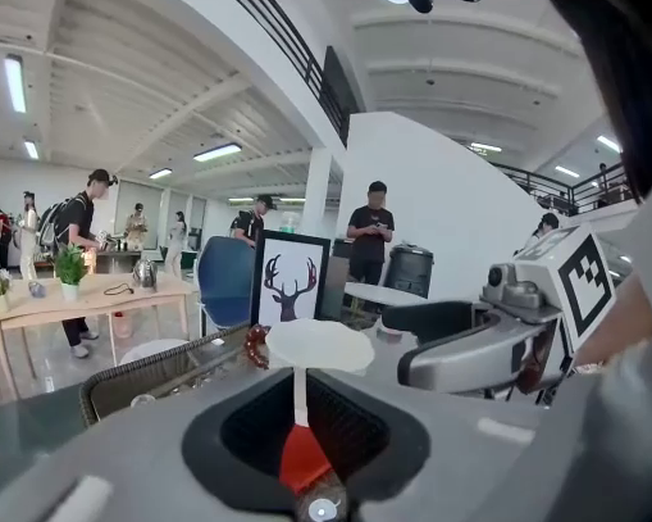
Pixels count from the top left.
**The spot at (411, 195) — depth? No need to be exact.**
2.89 meters.

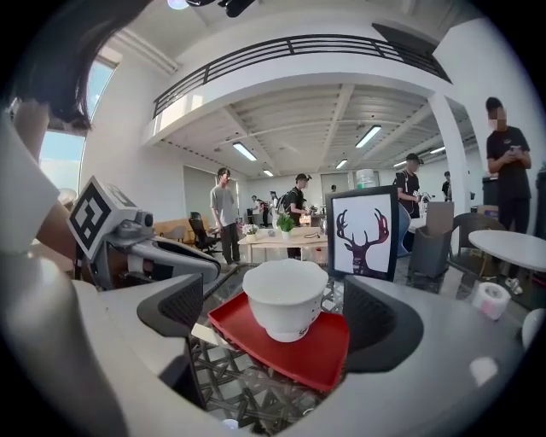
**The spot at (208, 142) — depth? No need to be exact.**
2.87 meters.

